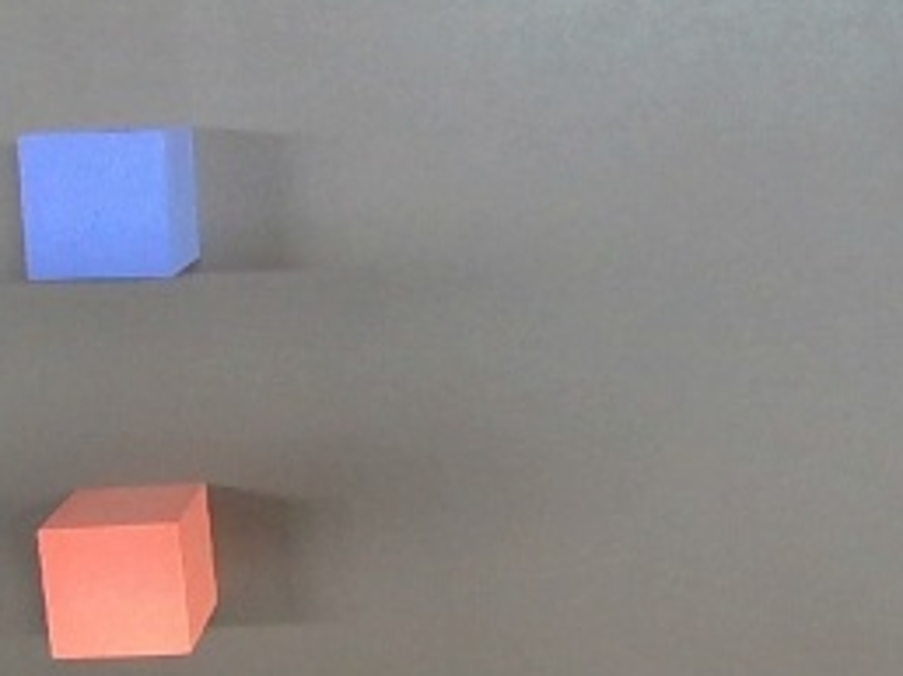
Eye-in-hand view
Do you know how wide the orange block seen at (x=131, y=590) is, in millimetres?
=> Approximately 75 millimetres
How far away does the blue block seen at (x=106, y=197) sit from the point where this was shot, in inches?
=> Approximately 21.8 inches
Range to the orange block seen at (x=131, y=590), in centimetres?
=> Approximately 58.4 centimetres
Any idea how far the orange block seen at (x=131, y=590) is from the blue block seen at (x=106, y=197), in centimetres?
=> Approximately 16.9 centimetres
